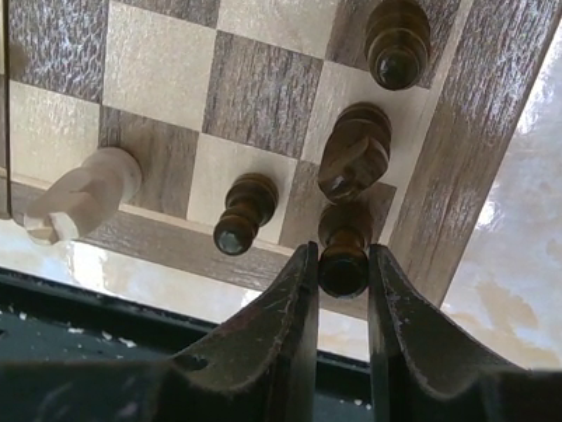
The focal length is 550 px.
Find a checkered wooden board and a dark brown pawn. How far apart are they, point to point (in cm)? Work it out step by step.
Checkered wooden board: at (187, 25), depth ≈ 14.8 cm
Dark brown pawn: at (252, 199), depth ≈ 15.9 cm
Difference in the image plane ≈ 5.0 cm
Depth difference = 15.9 - 14.8 = 1.1 cm
Total distance = sqrt(difference in the image plane^2 + depth difference^2) = sqrt(5.0^2 + 1.1^2) = 5.1 cm
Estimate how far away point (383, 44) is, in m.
0.111
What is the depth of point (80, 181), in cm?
14.6
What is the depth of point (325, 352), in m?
0.232
